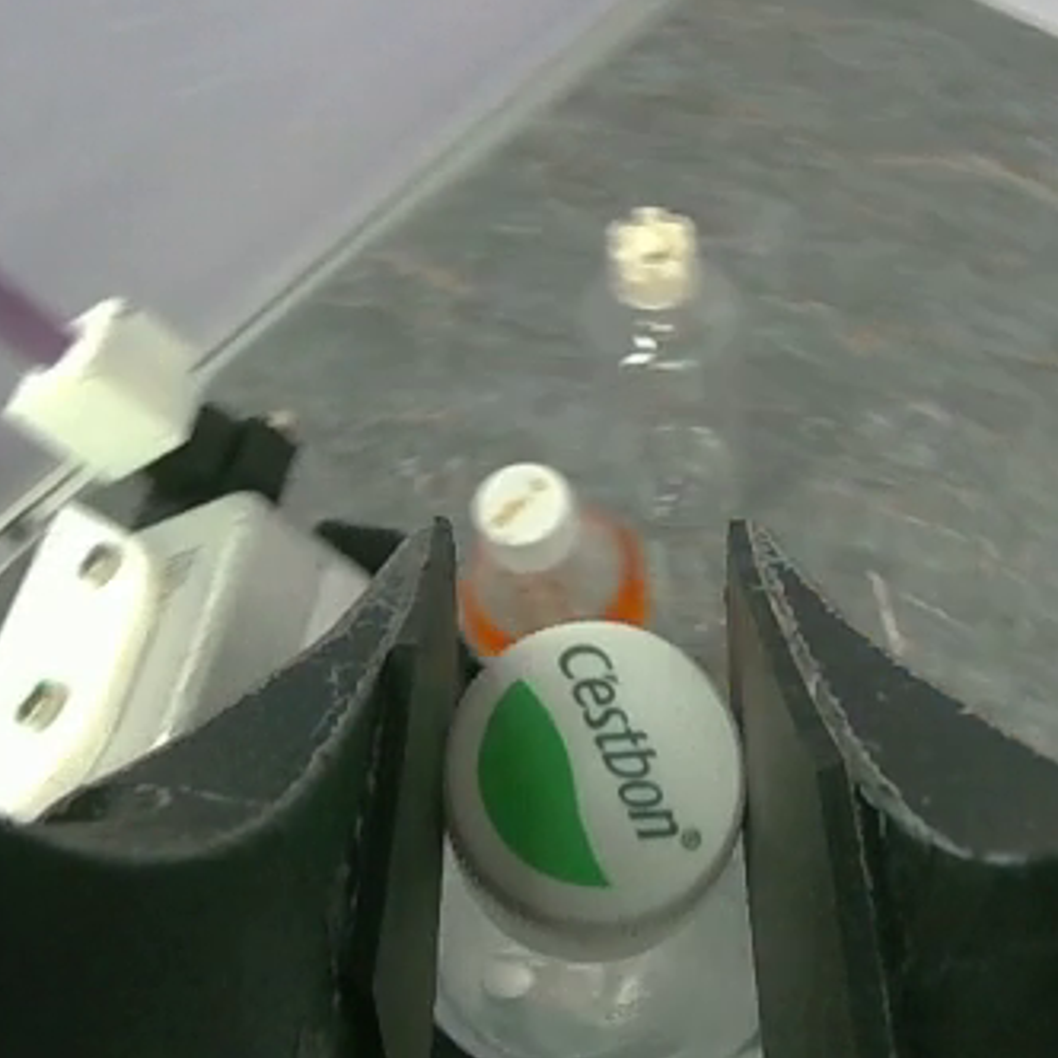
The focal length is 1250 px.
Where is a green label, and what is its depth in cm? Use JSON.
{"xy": [524, 756], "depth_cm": 12.2}
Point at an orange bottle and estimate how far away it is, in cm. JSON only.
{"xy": [549, 559], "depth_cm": 38.7}
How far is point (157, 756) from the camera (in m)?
0.082
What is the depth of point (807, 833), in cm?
8.7
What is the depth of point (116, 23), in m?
0.620
